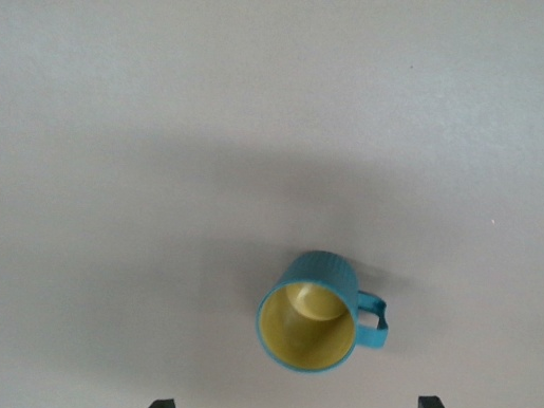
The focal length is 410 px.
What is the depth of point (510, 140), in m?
0.354
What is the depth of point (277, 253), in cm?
41.3
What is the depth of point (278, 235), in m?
0.408
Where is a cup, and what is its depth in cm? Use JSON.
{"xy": [310, 326], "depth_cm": 40.8}
